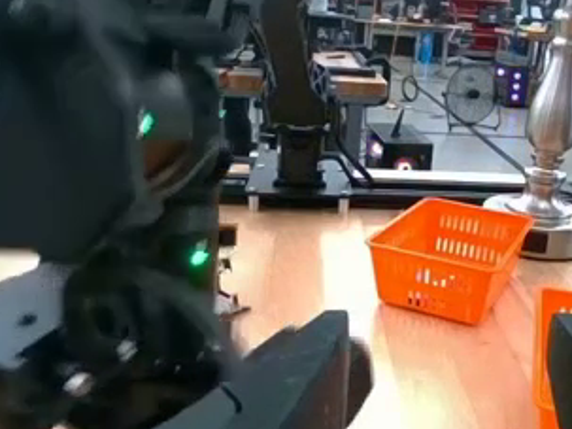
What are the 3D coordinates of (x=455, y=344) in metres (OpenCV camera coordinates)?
(0.129, 0.099, 0.451)

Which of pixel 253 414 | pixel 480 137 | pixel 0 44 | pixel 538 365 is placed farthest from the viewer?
pixel 480 137

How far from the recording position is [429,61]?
12.821ft

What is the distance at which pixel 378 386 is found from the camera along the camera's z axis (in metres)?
0.403

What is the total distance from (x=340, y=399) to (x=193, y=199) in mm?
151

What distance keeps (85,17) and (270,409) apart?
133 millimetres

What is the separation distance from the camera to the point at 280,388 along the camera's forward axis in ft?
0.251

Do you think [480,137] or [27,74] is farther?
[480,137]

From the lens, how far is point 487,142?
375.0 centimetres

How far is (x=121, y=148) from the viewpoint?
17.0 cm

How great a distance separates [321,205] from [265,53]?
0.202 m

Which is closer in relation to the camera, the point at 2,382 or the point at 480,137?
the point at 2,382

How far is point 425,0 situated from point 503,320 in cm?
366.3

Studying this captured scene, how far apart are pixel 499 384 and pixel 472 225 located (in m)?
0.222

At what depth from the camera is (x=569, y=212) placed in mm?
618

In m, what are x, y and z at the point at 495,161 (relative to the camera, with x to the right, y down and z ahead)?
(1.199, -0.305, 3.388)

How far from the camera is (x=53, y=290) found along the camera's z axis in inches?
8.72

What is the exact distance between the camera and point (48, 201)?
17.4cm

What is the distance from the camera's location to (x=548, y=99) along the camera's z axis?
0.593 metres

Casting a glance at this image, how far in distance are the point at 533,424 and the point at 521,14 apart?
13.129 feet

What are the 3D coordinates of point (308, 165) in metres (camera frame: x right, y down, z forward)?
(0.030, -0.059, 0.750)

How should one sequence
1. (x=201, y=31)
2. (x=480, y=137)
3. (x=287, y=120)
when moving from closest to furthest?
(x=201, y=31)
(x=287, y=120)
(x=480, y=137)

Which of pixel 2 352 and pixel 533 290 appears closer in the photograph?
pixel 2 352
